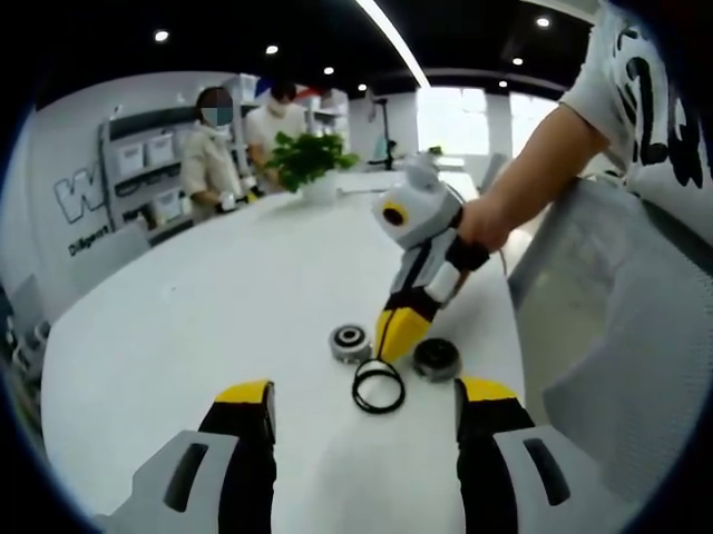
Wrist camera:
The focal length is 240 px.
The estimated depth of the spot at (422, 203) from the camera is 20.9 centimetres.
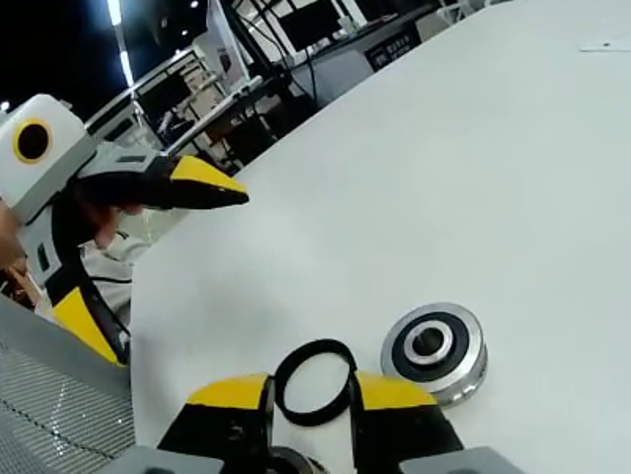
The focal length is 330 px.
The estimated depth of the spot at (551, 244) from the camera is 13.6 centimetres.
